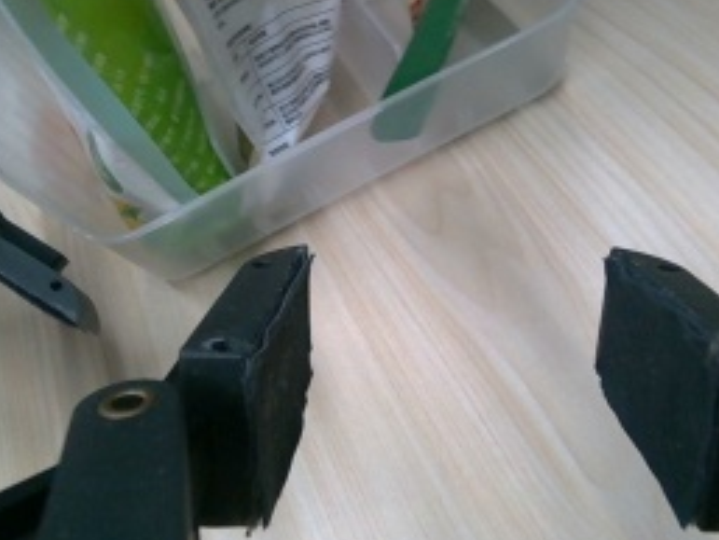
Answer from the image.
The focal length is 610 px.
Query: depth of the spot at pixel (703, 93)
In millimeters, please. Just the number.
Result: 251
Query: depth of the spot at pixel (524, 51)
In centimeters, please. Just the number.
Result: 24.0
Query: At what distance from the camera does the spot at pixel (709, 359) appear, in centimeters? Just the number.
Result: 7.1
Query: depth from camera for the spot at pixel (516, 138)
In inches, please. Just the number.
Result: 10.6
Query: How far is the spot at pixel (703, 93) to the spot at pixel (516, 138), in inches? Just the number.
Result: 3.2
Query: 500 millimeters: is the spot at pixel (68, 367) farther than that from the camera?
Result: nope
